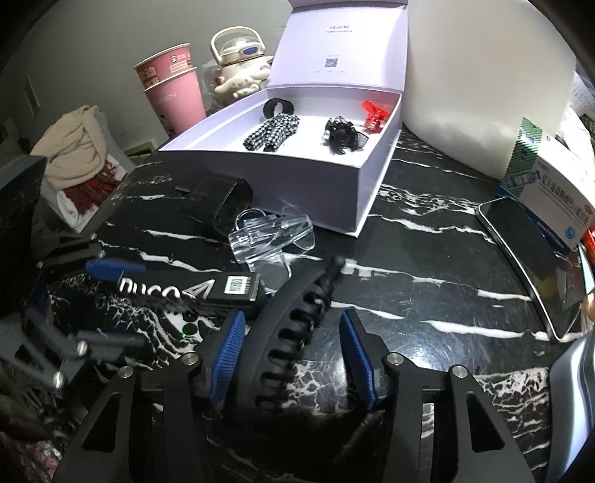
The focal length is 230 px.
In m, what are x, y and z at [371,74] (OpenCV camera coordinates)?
(0.109, -0.250, 0.233)

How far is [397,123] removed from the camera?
216 mm

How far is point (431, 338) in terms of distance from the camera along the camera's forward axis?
11.0 cm

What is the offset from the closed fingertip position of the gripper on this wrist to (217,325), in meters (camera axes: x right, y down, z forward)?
(-0.050, 0.010, 0.009)

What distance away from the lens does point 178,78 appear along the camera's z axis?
210 millimetres

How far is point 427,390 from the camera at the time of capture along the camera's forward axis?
61 millimetres

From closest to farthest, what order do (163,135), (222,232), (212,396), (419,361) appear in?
(212,396) < (419,361) < (222,232) < (163,135)

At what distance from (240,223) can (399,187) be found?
14.8cm

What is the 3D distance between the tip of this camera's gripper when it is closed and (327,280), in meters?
0.03

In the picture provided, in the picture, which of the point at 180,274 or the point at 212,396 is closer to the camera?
the point at 212,396

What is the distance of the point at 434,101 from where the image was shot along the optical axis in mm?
194

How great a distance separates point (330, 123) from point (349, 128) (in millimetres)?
29

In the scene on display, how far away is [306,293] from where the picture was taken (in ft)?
0.39

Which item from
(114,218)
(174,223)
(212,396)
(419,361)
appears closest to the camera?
(212,396)

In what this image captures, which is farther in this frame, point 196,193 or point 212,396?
point 196,193

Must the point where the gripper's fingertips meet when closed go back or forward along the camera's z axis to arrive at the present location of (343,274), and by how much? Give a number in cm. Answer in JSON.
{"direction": "forward", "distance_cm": 1.9}

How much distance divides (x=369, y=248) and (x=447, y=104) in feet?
0.71

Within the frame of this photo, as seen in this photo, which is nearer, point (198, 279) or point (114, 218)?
point (198, 279)

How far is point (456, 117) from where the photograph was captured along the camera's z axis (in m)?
0.18

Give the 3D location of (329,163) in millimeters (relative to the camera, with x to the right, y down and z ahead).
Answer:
(22, -53, 127)

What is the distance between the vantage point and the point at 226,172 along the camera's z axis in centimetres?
18.1

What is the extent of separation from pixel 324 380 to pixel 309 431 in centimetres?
3.0

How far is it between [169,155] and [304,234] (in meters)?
0.17

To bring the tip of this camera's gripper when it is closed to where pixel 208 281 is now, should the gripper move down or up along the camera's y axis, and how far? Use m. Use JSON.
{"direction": "up", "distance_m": 0.020}

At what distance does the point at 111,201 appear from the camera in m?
0.29

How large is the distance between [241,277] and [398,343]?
97 millimetres

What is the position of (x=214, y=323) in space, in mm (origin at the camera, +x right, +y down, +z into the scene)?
(-51, 46, 139)
